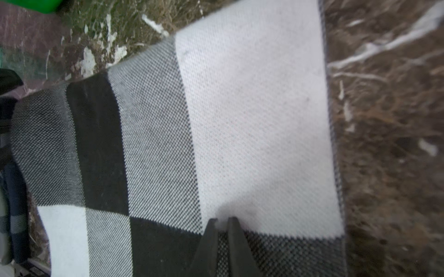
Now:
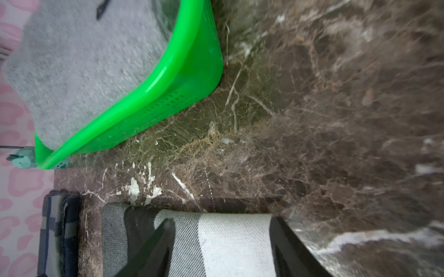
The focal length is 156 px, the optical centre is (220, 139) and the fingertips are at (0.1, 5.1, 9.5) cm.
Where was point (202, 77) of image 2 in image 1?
out of view
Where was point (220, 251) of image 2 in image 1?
[214, 59]
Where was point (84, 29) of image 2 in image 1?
out of view
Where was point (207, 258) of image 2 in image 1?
[190, 85]
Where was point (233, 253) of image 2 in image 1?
[239, 50]
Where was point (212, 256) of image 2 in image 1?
[199, 76]
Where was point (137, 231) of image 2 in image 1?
[87, 105]
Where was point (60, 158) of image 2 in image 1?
out of view
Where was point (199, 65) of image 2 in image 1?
out of view
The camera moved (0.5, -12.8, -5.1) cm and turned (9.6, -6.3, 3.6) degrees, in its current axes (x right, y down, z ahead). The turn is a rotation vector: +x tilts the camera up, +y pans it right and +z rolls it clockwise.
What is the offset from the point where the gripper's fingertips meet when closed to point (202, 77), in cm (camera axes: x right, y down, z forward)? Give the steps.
In image 1: out of view, so can't triangulate
Depth ≈ 15.6 cm
Right of the camera ≈ -1.8 cm
Down from the camera ≈ -5.8 cm
Offset = (right, down, depth) − fingertips = (-1.8, -5.8, 15.6) − (0.1, 5.1, 9.5) = (-1.9, -10.9, 6.1) cm
Between the fingers? no
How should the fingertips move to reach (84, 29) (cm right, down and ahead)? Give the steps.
In image 1: out of view, so can't triangulate
Depth ≈ 18.5 cm
Right of the camera ≈ -16.2 cm
Down from the camera ≈ -12.2 cm
Offset = (right, down, depth) − fingertips = (-16.2, -12.2, 18.5) − (0.1, 5.1, 9.5) = (-16.3, -17.3, 9.0) cm
Between the fingers? no
